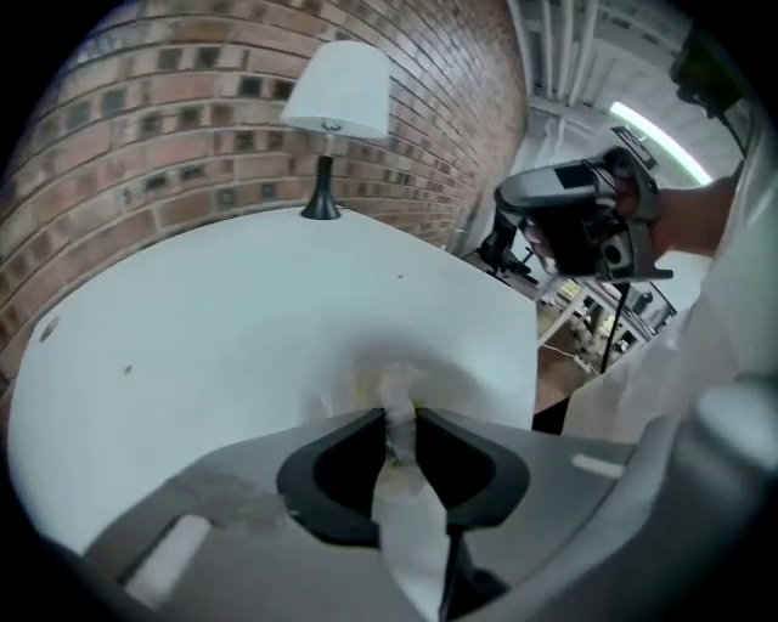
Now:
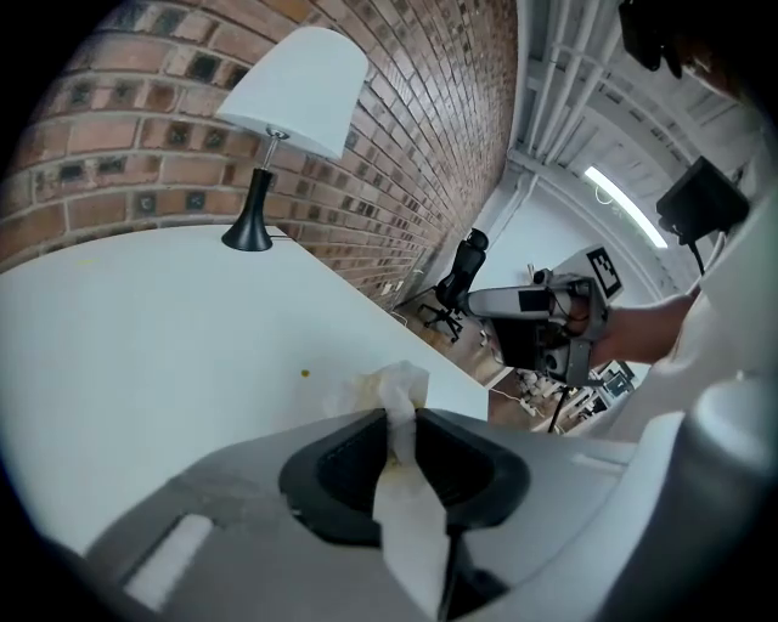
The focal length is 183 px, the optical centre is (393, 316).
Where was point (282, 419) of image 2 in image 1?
[395, 287]
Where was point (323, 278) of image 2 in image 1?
[390, 229]
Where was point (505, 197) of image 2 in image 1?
[536, 145]
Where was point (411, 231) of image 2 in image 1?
[447, 193]
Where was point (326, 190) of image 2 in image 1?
[368, 167]
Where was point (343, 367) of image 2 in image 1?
[422, 269]
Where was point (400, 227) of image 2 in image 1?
[436, 191]
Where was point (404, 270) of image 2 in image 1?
[445, 233]
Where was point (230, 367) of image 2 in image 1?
[356, 267]
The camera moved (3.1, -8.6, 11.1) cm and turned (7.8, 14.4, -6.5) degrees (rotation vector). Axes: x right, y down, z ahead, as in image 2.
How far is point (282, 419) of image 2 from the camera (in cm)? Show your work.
Match in image 1: (395, 287)
Lens distortion: too large to triangulate
Depth ≈ 11.5 cm
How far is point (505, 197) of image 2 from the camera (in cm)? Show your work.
Match in image 1: (536, 145)
Lens distortion: too large to triangulate
Depth ≈ 229.3 cm
